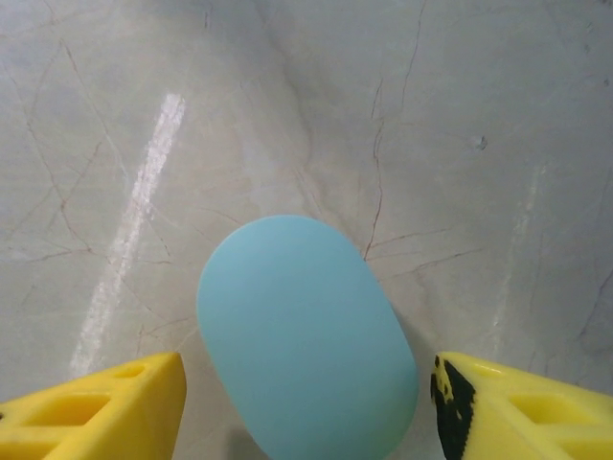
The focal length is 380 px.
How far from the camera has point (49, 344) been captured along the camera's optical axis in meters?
0.10

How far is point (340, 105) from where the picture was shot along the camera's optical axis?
0.11 meters

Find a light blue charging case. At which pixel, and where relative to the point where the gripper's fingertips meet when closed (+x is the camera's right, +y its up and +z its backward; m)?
(302,335), offset (-0.001, 0.012, 0.011)

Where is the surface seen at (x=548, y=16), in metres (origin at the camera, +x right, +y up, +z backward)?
(0.075, 0.065, -0.114)

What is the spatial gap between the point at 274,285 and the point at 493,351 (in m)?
0.07

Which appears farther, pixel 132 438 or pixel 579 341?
pixel 579 341

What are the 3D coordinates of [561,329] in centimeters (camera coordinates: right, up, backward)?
(7.5, -2.8, -10.8)

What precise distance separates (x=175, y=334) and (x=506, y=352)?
0.307 ft

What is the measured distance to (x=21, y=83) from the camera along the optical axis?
0.11 metres

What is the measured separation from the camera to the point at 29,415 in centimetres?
6.5

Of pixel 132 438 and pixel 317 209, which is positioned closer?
pixel 132 438

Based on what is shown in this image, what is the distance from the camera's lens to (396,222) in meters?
0.11

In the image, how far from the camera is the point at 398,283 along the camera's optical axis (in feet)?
0.35

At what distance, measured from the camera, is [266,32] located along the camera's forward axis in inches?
4.33

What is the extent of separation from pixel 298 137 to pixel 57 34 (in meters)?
0.08

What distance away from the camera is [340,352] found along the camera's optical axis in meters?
0.08

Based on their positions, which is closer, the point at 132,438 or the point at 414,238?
the point at 132,438

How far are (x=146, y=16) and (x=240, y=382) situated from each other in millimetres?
105
